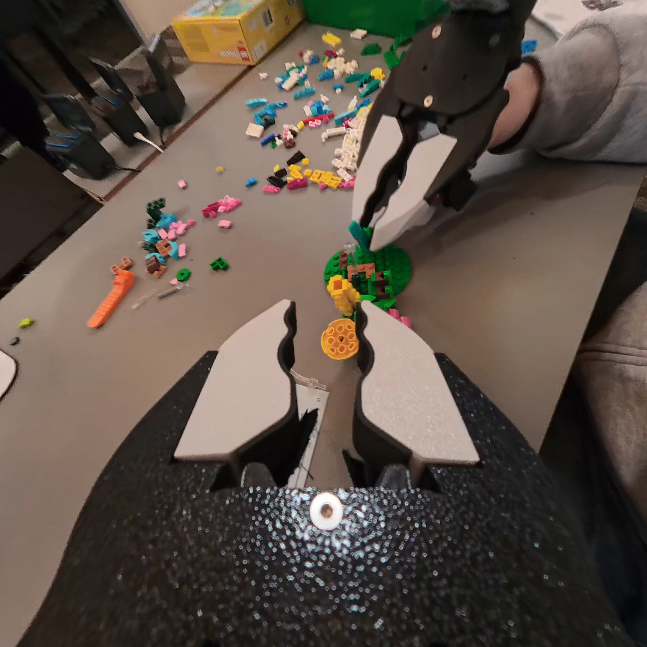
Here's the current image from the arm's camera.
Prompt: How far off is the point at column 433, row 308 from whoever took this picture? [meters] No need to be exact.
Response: 0.23 meters

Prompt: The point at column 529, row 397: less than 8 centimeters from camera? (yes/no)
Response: no

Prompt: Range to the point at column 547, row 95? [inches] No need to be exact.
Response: 8 inches

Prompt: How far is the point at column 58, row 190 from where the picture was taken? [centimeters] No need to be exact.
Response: 44 centimeters

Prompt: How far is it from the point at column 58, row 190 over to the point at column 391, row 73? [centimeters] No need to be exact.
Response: 53 centimeters

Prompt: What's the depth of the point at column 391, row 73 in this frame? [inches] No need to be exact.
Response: 8 inches

